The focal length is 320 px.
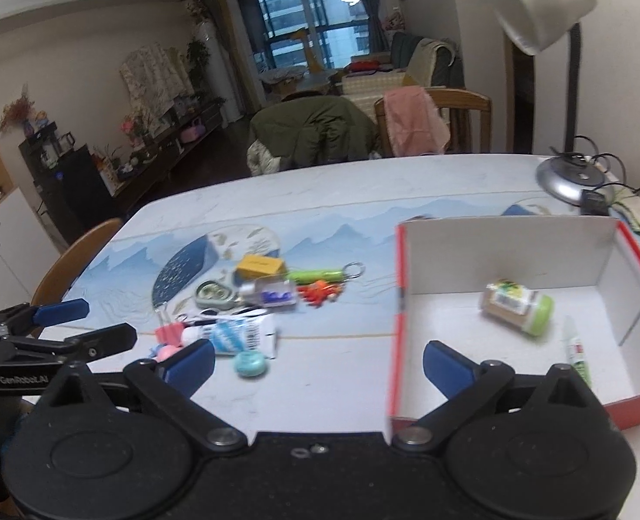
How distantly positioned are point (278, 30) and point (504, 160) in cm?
481.5

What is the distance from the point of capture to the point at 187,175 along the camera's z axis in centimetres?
329.7

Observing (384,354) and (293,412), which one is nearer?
(293,412)

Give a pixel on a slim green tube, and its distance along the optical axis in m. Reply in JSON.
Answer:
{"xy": [576, 356], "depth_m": 0.248}

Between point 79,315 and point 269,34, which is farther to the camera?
point 269,34

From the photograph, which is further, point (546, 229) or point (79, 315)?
point (546, 229)

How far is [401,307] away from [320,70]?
4.684 meters

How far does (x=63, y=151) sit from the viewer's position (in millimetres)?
1942

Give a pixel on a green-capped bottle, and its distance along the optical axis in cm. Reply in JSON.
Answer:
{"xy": [516, 306], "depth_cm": 29.6}

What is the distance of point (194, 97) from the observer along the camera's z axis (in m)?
3.808

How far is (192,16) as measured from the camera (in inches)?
139.00

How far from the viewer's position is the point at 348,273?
45.2 centimetres

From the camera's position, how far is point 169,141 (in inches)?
126.48

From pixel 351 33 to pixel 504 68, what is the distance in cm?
316.5

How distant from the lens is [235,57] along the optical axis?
13.427 ft

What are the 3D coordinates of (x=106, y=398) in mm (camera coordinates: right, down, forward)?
(-52, 34, 61)

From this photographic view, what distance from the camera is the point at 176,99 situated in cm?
348.0

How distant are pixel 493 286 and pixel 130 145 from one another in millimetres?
3562

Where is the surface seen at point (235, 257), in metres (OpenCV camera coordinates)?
(-0.145, -0.005, 0.545)
